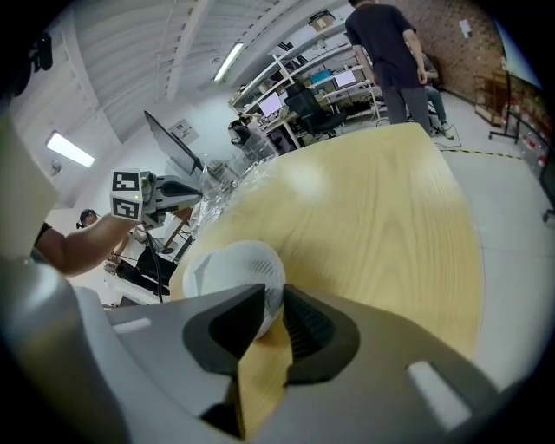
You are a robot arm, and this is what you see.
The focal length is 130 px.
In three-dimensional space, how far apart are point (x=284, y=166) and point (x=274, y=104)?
Approximately 2.93 m.

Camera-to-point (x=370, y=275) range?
Approximately 0.10 m.

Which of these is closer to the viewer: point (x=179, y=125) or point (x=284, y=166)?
Point (x=284, y=166).

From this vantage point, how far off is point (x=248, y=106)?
Approximately 2.88 m.

